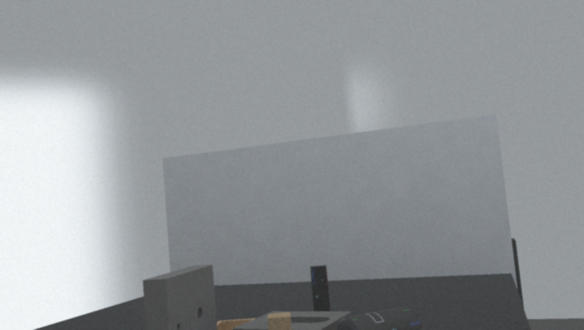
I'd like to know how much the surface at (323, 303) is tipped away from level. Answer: About 90 deg
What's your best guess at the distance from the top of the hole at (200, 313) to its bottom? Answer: About 0.6 centimetres
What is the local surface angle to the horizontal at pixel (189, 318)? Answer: About 90 deg
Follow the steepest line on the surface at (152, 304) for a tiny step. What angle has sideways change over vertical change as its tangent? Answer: About 0 deg
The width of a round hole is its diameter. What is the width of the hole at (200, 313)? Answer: About 1.9 centimetres
